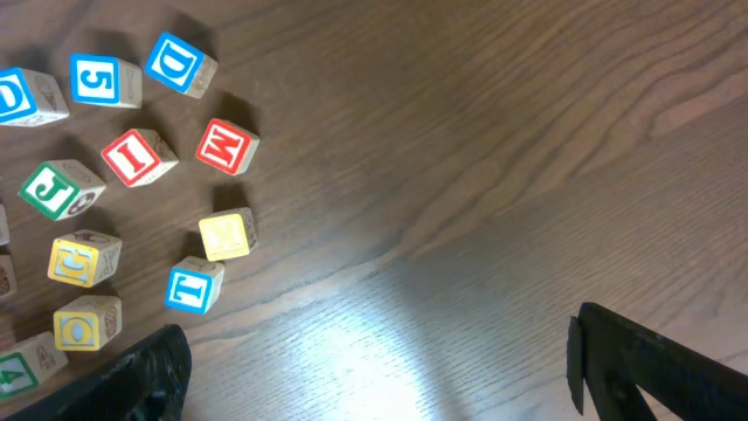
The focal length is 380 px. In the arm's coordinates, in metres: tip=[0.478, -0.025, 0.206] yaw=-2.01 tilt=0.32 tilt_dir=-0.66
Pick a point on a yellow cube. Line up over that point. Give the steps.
Yellow cube: at (89, 319)
Where the gripper would land: (352, 222)
Error right in the picture ≈ -0.191 m
Error up in the picture ≈ -0.066 m
Picture right, in the arm's axes = (cos(yaw), sin(yaw)) = (cos(-2.01), sin(-2.01)) = (-0.425, -0.905)
Picture up, in the arm's axes = (-sin(yaw), cos(yaw)) = (0.905, -0.425)
Move = error right · picture right + error up · picture up = -0.191 · (-0.425, -0.905) + (-0.066) · (0.905, -0.425) = (0.021, 0.201) m
New position = tip + move = (0.478, -0.025) + (0.021, 0.201) = (0.499, 0.176) m
Distance to move = √(0.021² + 0.201²) = 0.202 m
Lined up to begin with (within 0.02 m)? 0.202 ≥ 0.02, so no
